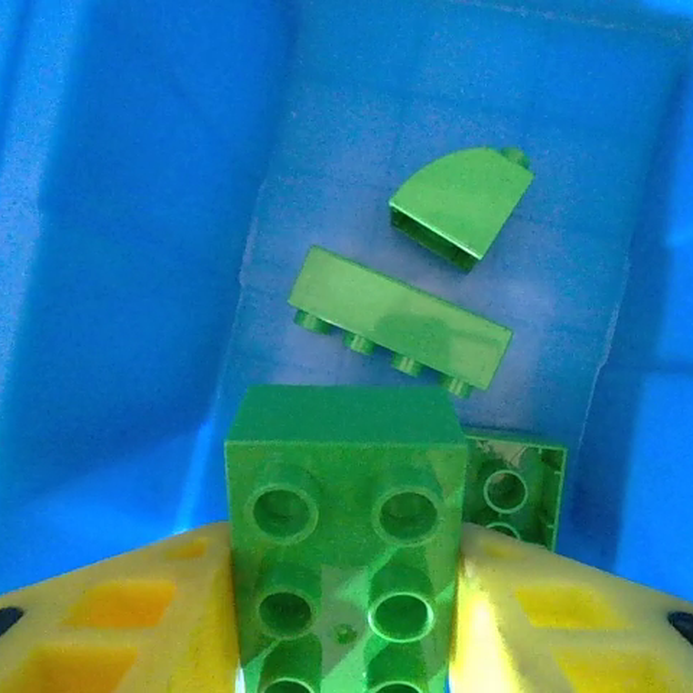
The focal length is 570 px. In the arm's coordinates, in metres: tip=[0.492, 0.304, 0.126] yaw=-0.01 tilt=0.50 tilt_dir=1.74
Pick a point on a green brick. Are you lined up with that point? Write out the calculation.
Green brick: at (344, 534)
Where the gripper would land: (344, 549)
Error right in the image ≈ 0.001 m
Error up in the image ≈ 0.007 m
Image right, in the arm's axes = (cos(yaw), sin(yaw)) = (cos(-0.01), sin(-0.01)) = (1.000, -0.010)
Image up, in the arm's axes = (-sin(yaw), cos(yaw)) = (0.010, 1.000)
Move = error right × image right + error up × image up = 0.001 × (1.000, -0.010) + 0.007 × (0.010, 1.000) = (0.001, 0.007) m
Goal = tip + move = (0.492, 0.304) + (0.001, 0.007) = (0.493, 0.311) m
Length of the move = √(0.001² + 0.007²) = 0.007 m
Lined up (within 0.02 m)? 0.007 < 0.02, so yes
